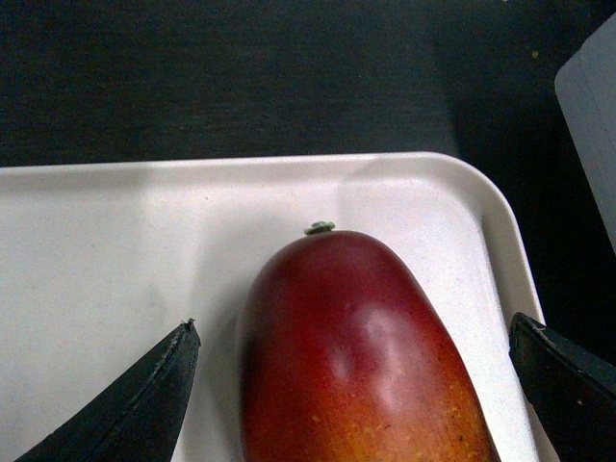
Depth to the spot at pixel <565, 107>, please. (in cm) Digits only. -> 15.3
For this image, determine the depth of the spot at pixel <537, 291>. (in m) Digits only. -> 0.150
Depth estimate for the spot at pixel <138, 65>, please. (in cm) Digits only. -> 17.2
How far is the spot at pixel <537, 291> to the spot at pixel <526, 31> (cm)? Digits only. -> 13.7
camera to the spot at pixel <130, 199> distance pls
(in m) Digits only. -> 0.147
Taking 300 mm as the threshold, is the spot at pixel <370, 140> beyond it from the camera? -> No
